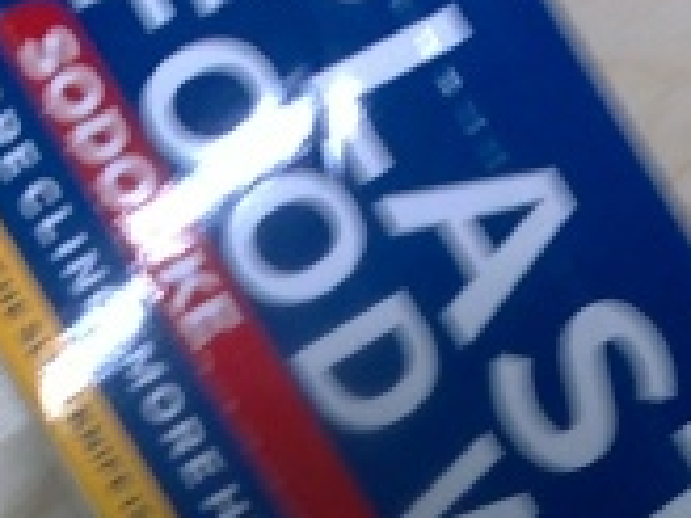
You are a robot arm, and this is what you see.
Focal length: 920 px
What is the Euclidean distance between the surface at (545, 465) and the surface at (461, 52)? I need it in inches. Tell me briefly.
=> About 1.3 inches apart.
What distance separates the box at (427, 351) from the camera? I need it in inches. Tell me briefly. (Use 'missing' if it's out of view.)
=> 2.6 inches.
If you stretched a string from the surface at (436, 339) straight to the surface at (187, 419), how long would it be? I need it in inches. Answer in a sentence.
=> The distance is about 0.7 inches.
